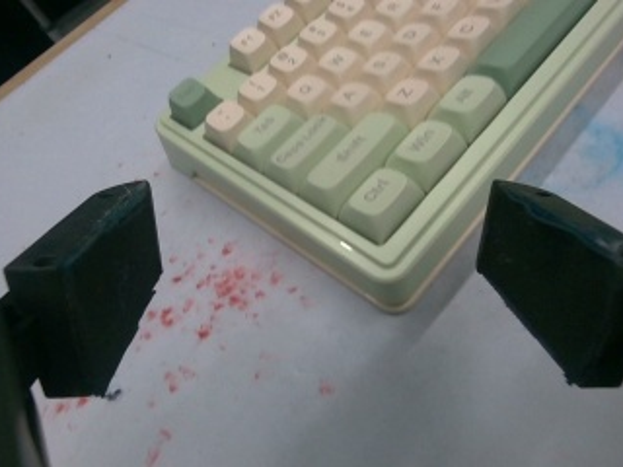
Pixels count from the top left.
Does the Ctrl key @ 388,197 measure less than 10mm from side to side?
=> No
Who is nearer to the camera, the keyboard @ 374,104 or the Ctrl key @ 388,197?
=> Ctrl key
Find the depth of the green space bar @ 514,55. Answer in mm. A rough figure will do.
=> 143
